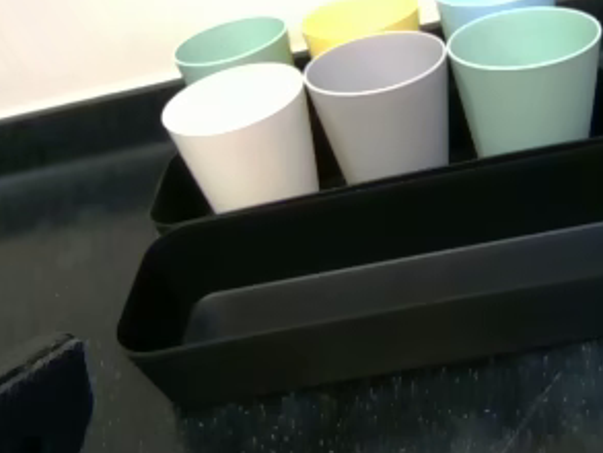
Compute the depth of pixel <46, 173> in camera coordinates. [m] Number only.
0.548
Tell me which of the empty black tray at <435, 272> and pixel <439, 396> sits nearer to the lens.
pixel <439, 396>
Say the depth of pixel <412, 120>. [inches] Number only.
12.9
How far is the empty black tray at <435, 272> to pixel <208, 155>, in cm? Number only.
12.8
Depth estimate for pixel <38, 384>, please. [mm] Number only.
89
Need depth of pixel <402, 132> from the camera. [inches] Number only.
13.0
